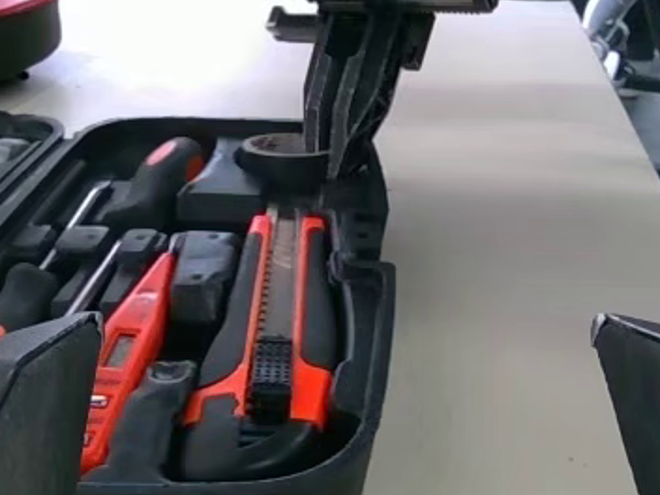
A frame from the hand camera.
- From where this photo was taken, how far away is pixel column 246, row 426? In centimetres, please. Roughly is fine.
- about 18 cm
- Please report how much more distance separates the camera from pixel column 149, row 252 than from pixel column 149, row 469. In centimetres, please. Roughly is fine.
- about 9 cm
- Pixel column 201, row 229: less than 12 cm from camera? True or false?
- false
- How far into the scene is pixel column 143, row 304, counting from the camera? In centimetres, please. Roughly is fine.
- about 23 cm
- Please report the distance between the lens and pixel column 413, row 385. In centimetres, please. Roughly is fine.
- about 23 cm
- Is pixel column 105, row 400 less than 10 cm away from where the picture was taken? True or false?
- false
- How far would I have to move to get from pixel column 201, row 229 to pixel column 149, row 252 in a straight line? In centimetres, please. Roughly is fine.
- about 4 cm
